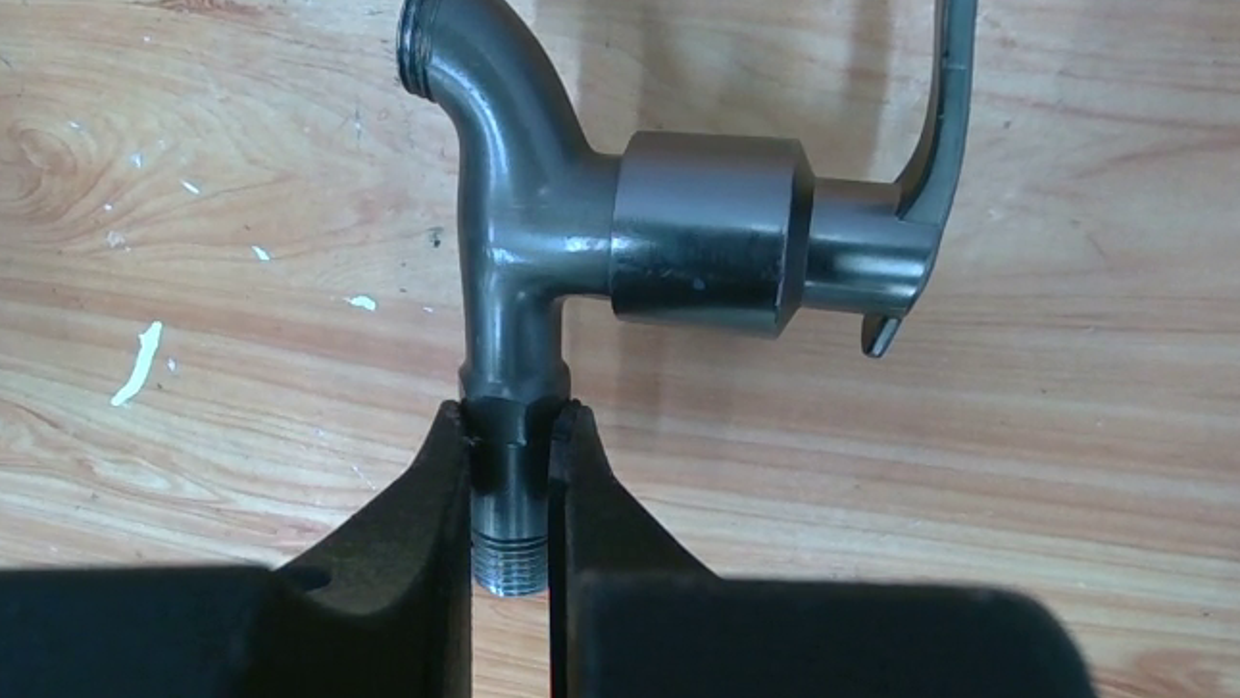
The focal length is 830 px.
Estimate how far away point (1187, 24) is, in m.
0.13
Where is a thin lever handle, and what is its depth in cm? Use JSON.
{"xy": [952, 56], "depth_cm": 11.0}
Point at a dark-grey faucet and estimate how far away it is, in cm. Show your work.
Location: (531, 239)
Edge pixels: (462, 270), (953, 198)
Size in pixels = sqrt((953 - 462)^2 + (270 - 198)^2) = 496 px
True size ≈ 7.0 cm
Depth = focal length * true size / size in pixels = 830 * 7.0 / 496 = 11.7 cm
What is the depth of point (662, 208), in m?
0.11
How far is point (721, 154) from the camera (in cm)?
11.4
